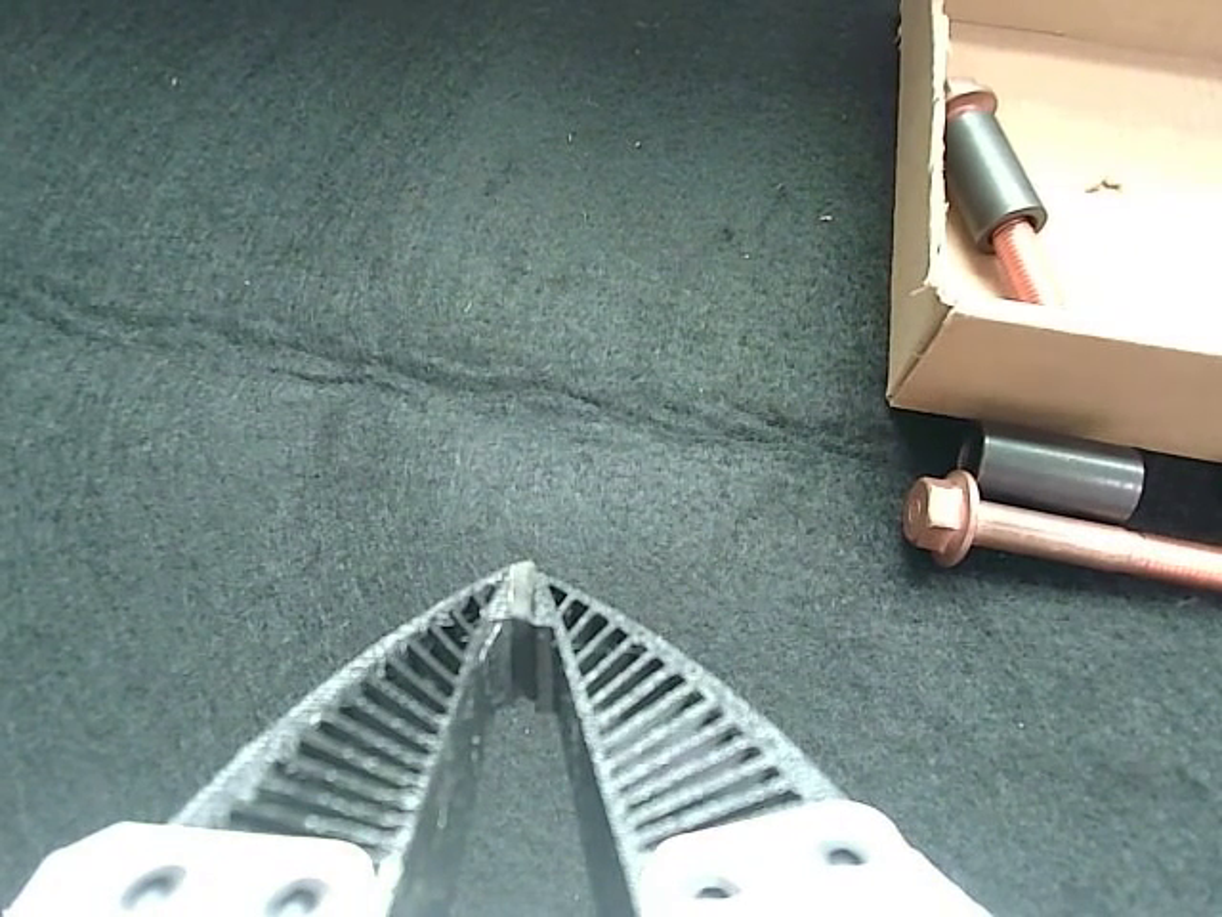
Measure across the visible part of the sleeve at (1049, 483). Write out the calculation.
Actual span: about 1.5 cm
Opposite edges: (1045, 510), (1058, 438)
Apparent span = sqrt((1058 - 1045)^2 + (510 - 438)^2) = 73 px
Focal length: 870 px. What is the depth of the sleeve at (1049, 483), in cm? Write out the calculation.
Distance = focal length * actual span / apparent span = 870 * 1.5 / 73 = 17.9 cm
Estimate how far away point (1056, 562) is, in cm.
18.6
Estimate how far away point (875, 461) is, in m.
0.193
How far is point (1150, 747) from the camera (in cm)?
17.0
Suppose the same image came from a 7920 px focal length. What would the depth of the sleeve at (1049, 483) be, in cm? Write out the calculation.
Distance = focal length * actual span / apparent span = 7920 * 1.5 / 73 = 162.7 cm
